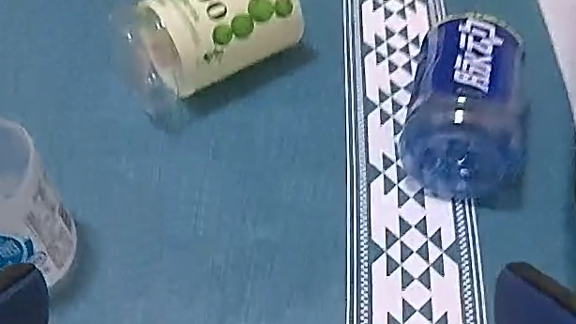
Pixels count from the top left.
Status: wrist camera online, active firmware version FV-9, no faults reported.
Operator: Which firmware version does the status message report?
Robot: The status message reports firmware version FV-9.
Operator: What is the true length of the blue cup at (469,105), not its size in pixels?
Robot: 4.1 inches
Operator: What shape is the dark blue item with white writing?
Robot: It is roughly cylindrical, like a bottle or cup.
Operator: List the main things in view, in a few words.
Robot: three plastic containers, patterned cloth, dark gripper tips
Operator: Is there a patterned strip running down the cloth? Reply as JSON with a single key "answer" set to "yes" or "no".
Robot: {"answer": "yes"}
